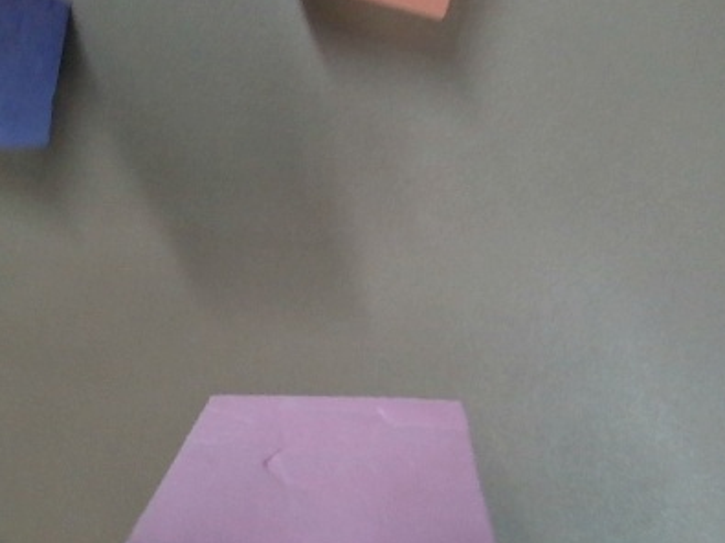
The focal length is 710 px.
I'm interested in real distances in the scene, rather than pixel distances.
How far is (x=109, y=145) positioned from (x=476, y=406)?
18.8 centimetres

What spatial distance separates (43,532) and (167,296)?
0.137 metres

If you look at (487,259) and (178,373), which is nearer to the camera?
(487,259)

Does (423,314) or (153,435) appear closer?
(423,314)

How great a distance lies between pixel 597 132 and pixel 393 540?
21.3 centimetres

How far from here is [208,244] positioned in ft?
0.986

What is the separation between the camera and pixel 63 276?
309 mm

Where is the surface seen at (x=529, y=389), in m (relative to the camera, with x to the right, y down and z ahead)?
(0.071, 0.051, 0.300)

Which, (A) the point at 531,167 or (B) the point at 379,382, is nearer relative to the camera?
(A) the point at 531,167

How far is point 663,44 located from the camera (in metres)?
0.270

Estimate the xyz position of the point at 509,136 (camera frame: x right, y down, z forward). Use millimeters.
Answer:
(57, -52, 281)

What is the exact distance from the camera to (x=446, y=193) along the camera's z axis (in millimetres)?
288

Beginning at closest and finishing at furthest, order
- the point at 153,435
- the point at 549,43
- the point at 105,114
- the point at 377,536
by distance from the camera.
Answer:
the point at 377,536 < the point at 549,43 < the point at 105,114 < the point at 153,435

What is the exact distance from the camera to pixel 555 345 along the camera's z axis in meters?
0.295

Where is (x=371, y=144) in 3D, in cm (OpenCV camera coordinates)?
(0.4, -5.0, 28.7)

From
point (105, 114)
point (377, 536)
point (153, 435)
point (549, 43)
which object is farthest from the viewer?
point (153, 435)

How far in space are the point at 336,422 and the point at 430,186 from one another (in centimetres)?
15.9

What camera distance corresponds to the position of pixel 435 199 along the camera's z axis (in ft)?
0.946

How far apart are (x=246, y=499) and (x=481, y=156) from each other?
197 millimetres

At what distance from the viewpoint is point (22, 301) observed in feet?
1.025

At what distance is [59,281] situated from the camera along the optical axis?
0.309 meters

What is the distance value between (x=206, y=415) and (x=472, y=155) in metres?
0.173

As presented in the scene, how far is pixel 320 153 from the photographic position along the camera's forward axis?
0.289 meters
